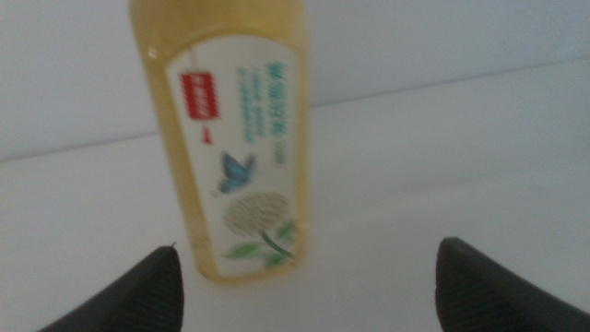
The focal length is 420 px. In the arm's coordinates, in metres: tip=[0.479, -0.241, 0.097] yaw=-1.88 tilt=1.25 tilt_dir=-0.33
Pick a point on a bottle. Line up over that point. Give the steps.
Bottle: at (222, 47)
Going straight down, the gripper lands: below the picture
Error right in the picture: about -0.027 m
Error up in the picture: about 0.049 m
Picture right, in the arm's axes = (cos(yaw), sin(yaw)) = (cos(-1.88), sin(-1.88)) = (-0.304, -0.953)
Picture up, in the arm's axes = (-sin(yaw), cos(yaw)) = (0.953, -0.304)
Move = error right * picture right + error up * picture up = -0.027 * (-0.304, -0.953) + 0.049 * (0.953, -0.304) = (0.055, 0.011) m
Goal = tip + move = (0.479, -0.241) + (0.055, 0.011) = (0.534, -0.230) m
Distance to move = sqrt(0.055^2 + 0.011^2) = 0.056 m
Already lined up (within 0.02 m)? 0.056 >= 0.02, so no
